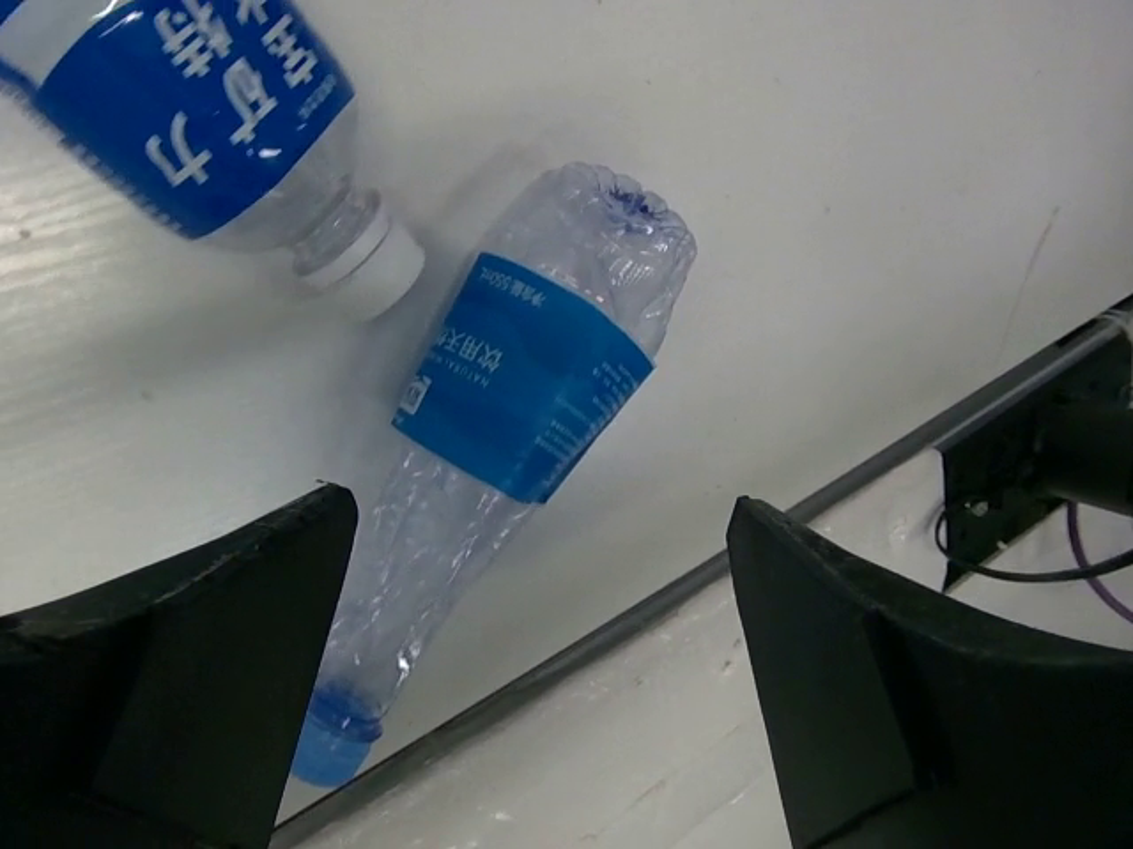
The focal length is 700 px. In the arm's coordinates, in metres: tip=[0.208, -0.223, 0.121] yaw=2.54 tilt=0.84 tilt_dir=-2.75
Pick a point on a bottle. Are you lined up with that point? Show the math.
Bottle: pixel (553, 335)
Spot straight below the gripper: (424, 442)
Error right in the picture ~ 0.036 m
Error up in the picture ~ 0.033 m
Picture right, in the arm's axes = (cos(yaw), sin(yaw)) = (cos(2.54), sin(2.54)) = (-0.824, 0.566)
Picture up, in the arm's axes = (-sin(yaw), cos(yaw)) = (-0.566, -0.824)
Move = error right * picture right + error up * picture up = 0.036 * (-0.824, 0.566) + 0.033 * (-0.566, -0.824) = (-0.048, -0.007) m
Goal = tip + move = (0.208, -0.223) + (-0.048, -0.007) = (0.160, -0.230) m
Length of the move = sqrt((-0.048)**2 + (-0.007)**2) = 0.049 m
Lined up (within 0.02 m)? 0.049 >= 0.02, so no
